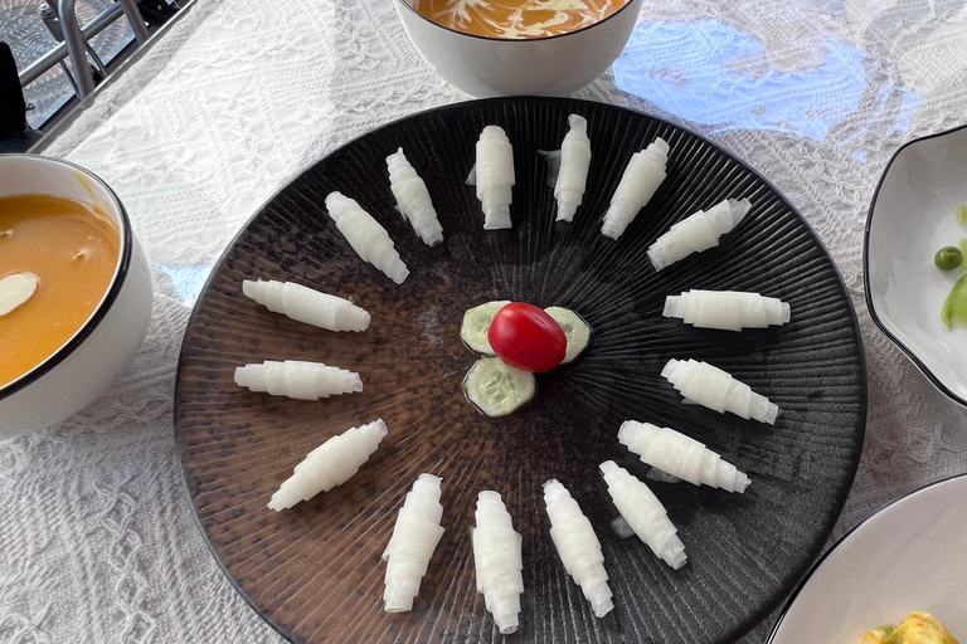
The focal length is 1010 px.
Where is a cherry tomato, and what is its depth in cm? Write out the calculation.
Position in the image: (528, 337)
Edges: (494, 320), (563, 357)
Apparent span = √((563 - 494)² + (357 - 320)²) = 78 px
Real span ≈ 3.2 cm
Distance from the camera = focal length · real span / apparent span = 1010 · 3.2 / 78 = 41.4 cm
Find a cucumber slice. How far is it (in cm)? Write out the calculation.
Position in the image: (497, 386)
Edges: (463, 381), (534, 391)
Apparent span = √((534 - 463)² + (391 - 381)²) = 72 px
Real span ≈ 2.9 cm
Distance from the camera = focal length · real span / apparent span = 1010 · 2.9 / 72 = 40.7 cm
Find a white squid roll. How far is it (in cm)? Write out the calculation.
Position in the image: (497, 561)
Edges: (489, 491), (508, 634)
Apparent span = √((508 - 489)² + (634 - 491)²) = 144 px
Real span ≈ 5.2 cm
Distance from the camera = focal length · real span / apparent span = 1010 · 5.2 / 144 = 36.5 cm
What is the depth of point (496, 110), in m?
0.484
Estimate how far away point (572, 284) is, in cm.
44.6
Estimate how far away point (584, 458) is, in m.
0.397
